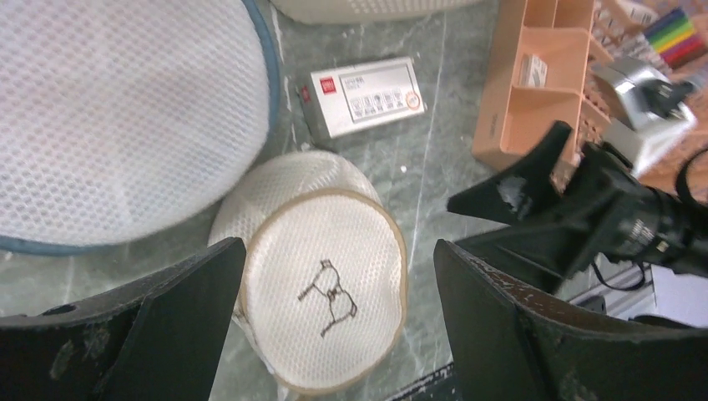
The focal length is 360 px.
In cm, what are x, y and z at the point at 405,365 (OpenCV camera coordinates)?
(5.4, 16.9, 37.3)

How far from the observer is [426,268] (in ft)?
1.29

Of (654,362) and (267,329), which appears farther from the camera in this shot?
(267,329)

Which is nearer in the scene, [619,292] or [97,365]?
[97,365]

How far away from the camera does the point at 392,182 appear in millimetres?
373

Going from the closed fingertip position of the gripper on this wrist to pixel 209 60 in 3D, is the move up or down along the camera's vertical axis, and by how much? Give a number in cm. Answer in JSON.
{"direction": "up", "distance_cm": 8.5}

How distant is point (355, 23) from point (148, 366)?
13.91 inches

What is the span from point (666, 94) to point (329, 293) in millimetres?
261

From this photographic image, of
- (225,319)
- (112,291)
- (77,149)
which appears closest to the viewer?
(112,291)

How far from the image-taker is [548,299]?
8.5 centimetres

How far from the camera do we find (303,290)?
266 millimetres

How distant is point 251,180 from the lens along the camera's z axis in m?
0.29

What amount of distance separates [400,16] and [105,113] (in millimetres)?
308

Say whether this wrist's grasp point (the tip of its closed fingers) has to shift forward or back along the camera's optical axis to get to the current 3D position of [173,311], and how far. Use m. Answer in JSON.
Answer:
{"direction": "back", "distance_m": 0.058}

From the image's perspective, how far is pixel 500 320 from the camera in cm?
8.4

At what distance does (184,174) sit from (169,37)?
0.07 m

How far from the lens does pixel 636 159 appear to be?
0.24 meters

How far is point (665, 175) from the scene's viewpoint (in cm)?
48.9

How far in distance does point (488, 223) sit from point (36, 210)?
0.42 meters

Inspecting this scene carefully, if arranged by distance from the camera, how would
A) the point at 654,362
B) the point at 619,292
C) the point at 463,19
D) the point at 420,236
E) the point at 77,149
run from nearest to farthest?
the point at 654,362 → the point at 77,149 → the point at 420,236 → the point at 463,19 → the point at 619,292

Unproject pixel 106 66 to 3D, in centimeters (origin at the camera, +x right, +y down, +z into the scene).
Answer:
(-10.6, -5.8, 15.3)

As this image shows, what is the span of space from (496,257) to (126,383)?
0.24 meters

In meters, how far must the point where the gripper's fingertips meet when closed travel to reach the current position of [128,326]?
0.09

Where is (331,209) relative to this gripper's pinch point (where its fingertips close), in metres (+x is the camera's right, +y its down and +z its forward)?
(-0.011, -0.012, 0.138)

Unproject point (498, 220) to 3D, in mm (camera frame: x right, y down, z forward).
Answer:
(137, 16, 339)

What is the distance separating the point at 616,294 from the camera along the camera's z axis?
0.59m

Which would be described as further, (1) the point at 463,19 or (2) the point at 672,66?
(2) the point at 672,66
